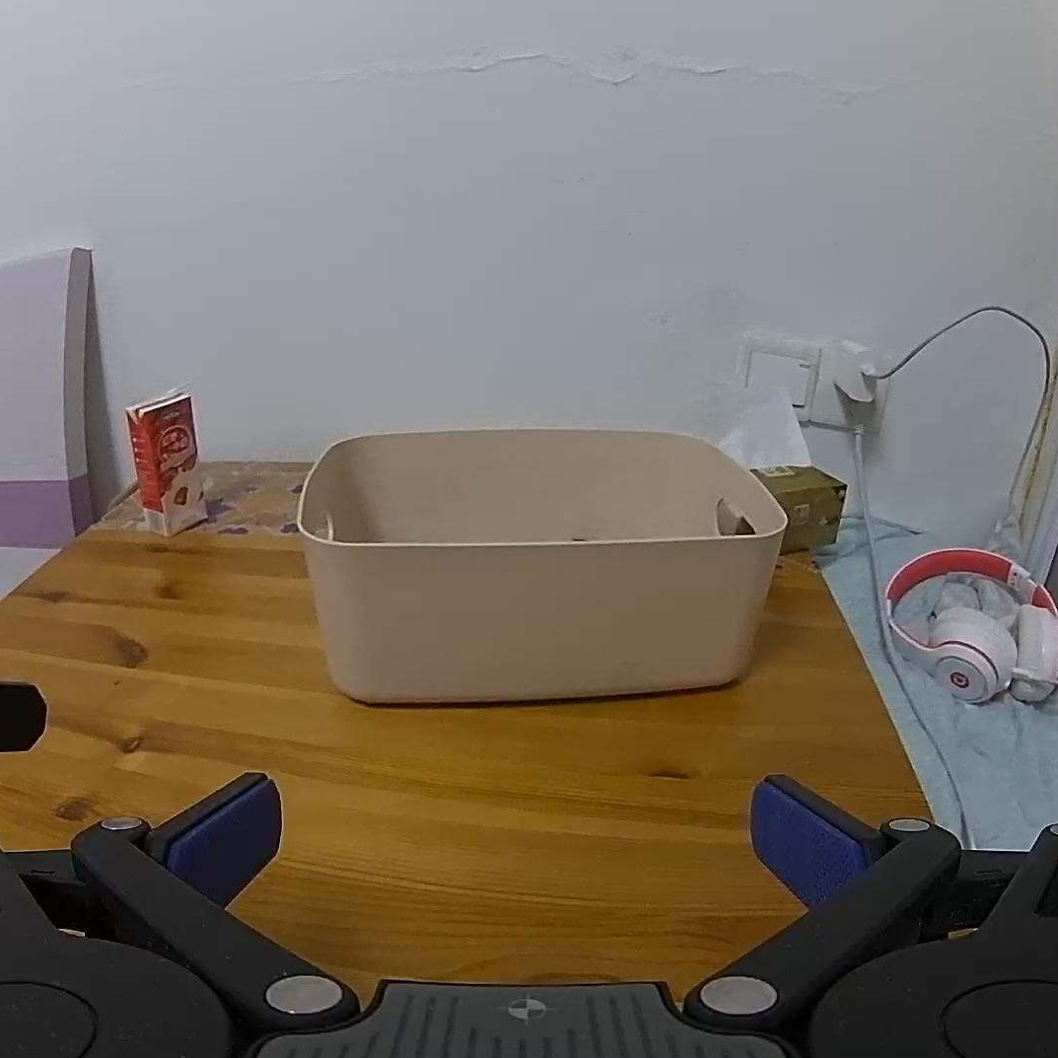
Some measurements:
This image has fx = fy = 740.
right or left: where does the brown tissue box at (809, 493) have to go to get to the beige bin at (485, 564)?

left

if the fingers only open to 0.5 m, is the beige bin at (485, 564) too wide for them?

no

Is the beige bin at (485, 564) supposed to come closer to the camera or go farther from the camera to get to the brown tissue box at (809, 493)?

farther

